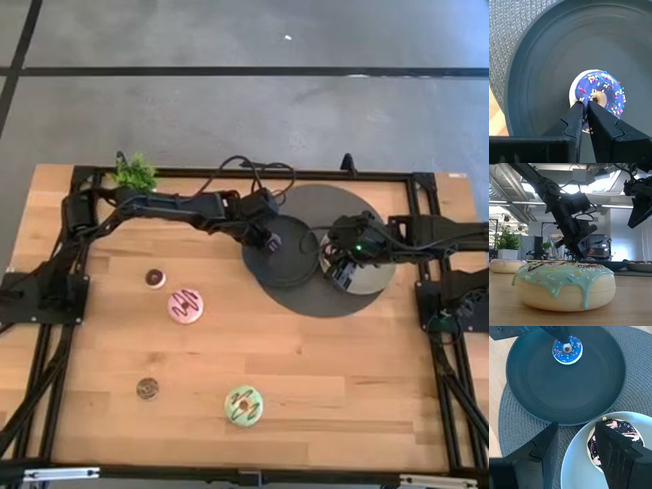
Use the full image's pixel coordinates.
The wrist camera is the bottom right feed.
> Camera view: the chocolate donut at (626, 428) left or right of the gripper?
Right
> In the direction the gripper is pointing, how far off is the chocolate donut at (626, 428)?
3.6 inches
